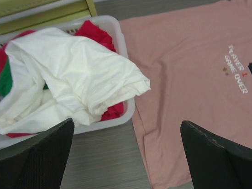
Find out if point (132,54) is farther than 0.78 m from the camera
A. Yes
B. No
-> B
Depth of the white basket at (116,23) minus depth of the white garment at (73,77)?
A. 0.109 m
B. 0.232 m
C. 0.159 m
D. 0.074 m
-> D
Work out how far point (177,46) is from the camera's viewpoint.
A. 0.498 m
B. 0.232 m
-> A
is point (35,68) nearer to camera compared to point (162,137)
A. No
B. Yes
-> B
